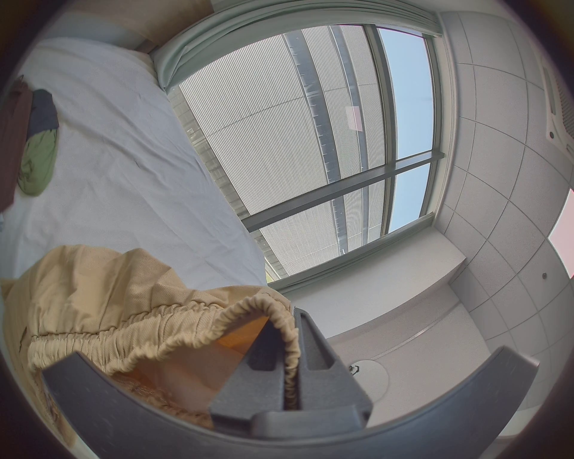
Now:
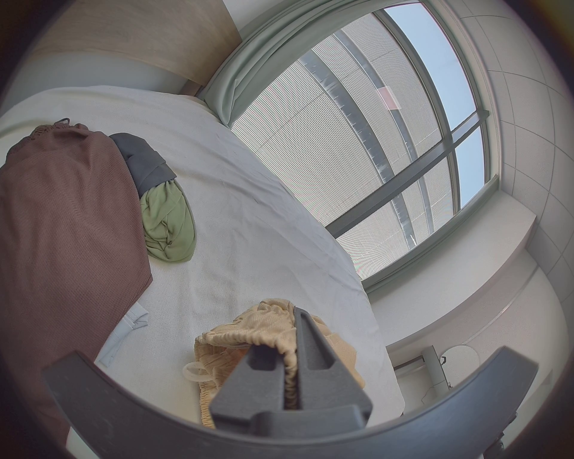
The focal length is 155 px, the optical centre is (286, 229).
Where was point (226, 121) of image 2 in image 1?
[164, 85]
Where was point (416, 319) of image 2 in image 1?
[323, 328]
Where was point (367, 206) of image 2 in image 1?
[289, 207]
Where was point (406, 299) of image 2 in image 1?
[316, 307]
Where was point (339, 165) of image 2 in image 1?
[267, 158]
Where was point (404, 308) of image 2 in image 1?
[313, 315]
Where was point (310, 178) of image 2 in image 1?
[234, 163]
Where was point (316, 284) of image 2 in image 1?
[174, 264]
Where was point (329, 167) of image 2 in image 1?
[257, 157]
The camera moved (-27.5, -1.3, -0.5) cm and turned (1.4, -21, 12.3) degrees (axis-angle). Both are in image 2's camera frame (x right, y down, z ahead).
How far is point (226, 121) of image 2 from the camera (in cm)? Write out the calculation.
In image 1: (164, 85)
Lens distortion: too large to triangulate
Estimated depth ≈ 83.7 cm
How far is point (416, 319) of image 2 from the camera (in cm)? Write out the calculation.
In image 1: (323, 328)
Lens distortion: too large to triangulate
Estimated depth ≈ 127.0 cm
